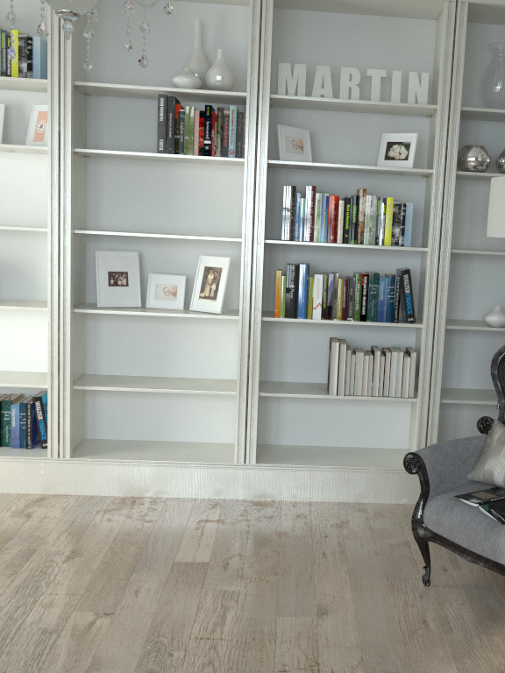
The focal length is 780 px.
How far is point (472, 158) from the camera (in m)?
4.066
